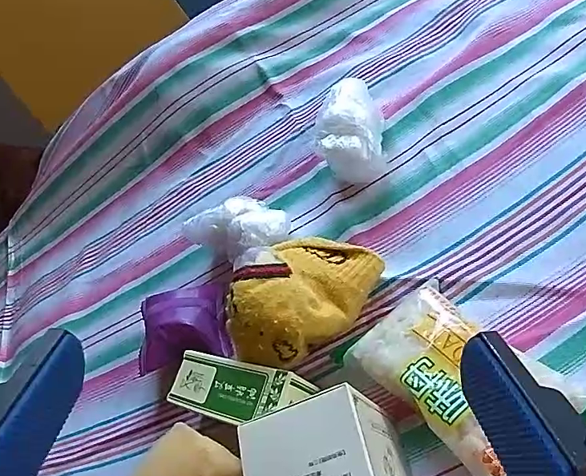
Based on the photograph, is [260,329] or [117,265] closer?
[260,329]

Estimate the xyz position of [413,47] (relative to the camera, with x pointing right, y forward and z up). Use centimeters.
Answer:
(9.2, 34.4, 14.1)

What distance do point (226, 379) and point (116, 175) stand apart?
28.4 centimetres

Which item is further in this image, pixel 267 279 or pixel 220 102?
pixel 220 102

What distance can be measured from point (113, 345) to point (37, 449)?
26.4 cm

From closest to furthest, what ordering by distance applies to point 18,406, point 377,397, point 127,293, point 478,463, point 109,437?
point 18,406 < point 478,463 < point 377,397 < point 109,437 < point 127,293

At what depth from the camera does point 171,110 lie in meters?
0.421

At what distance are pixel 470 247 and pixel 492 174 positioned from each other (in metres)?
0.046

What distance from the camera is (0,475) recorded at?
6.9cm

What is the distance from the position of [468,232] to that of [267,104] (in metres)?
0.219

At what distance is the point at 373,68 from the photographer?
0.352 metres

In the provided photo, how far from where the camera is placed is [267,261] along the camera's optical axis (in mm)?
242

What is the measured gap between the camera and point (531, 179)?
23.8cm

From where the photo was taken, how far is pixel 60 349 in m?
0.101

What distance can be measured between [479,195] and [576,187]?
0.054 m

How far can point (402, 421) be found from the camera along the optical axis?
20.7cm

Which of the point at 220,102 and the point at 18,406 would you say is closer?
the point at 18,406

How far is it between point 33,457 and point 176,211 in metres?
0.312

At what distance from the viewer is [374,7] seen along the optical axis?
393 mm

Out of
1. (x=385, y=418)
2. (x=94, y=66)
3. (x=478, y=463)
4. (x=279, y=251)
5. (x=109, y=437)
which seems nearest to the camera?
(x=478, y=463)

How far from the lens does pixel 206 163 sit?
1.305 feet

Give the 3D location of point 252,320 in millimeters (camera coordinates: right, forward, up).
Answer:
(-19, 226, -38)

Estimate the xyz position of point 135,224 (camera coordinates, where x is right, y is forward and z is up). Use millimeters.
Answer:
(-134, 405, 10)
